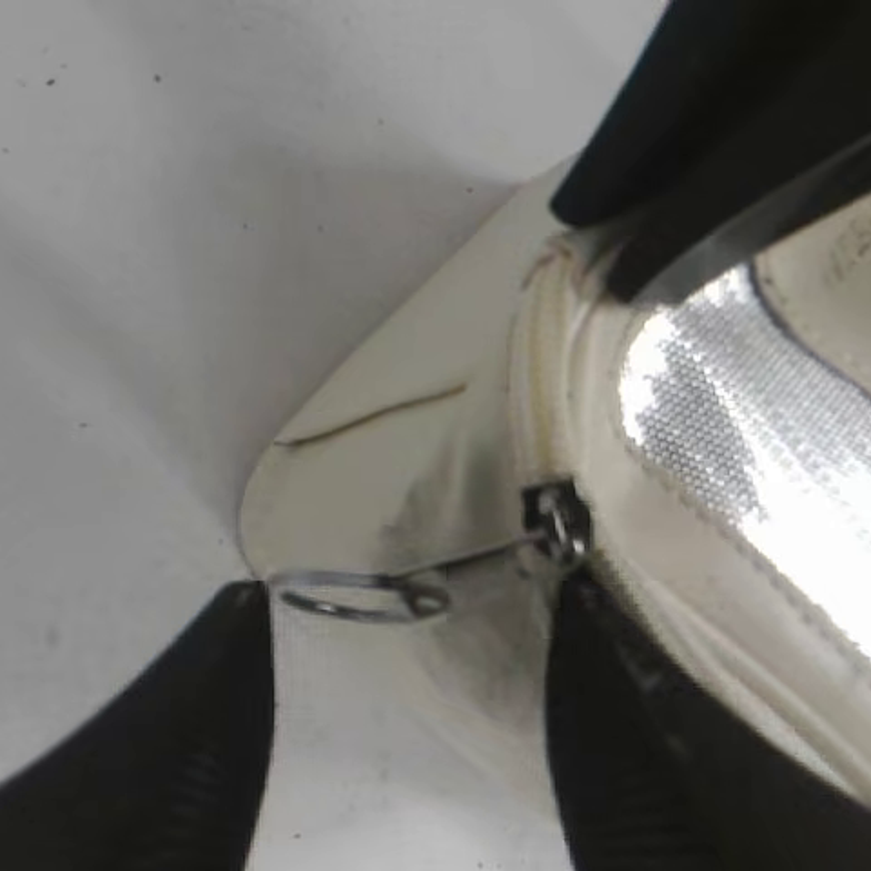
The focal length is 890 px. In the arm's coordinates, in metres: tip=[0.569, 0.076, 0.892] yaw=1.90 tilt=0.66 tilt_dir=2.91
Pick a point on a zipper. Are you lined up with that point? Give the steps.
Zipper: at (543, 401)
Spot straight below the gripper: (220, 618)
Offset right in the image ≈ 0.014 m
Offset up in the image ≈ 0.035 m
Image right, in the arm's axes = (cos(yaw), sin(yaw)) = (cos(1.90), sin(1.90)) = (-0.323, 0.946)
Image up, in the arm's axes = (-sin(yaw), cos(yaw)) = (-0.946, -0.323)
Move = offset right * image right + offset up * image up = 0.014 * (-0.323, 0.946) + 0.035 * (-0.946, -0.323) = (-0.038, 0.002) m
New position = tip + move = (0.569, 0.076) + (-0.038, 0.002) = (0.531, 0.078) m
Length of the move = sqrt((-0.038)^2 + 0.002^2) = 0.038 m
Lined up (within 0.02 m)? 0.038 >= 0.02, so no
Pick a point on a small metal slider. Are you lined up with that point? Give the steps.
Small metal slider: at (556, 527)
Spot straight below the gripper: (220, 618)
Offset right in the image ≈ 0.015 m
Offset up in the image ≈ 0.019 m
Image right, in the arm's axes = (cos(yaw), sin(yaw)) = (cos(1.90), sin(1.90)) = (-0.323, 0.946)
Image up, in the arm's axes = (-sin(yaw), cos(yaw)) = (-0.946, -0.323)
Move = offset right * image right + offset up * image up = 0.015 * (-0.323, 0.946) + 0.019 * (-0.946, -0.323) = (-0.023, 0.008) m
New position = tip + move = (0.569, 0.076) + (-0.023, 0.008) = (0.546, 0.084) m
Length of the move = sqrt((-0.023)^2 + 0.008^2) = 0.024 m
Lined up (within 0.02 m)? 0.024 >= 0.02, so no
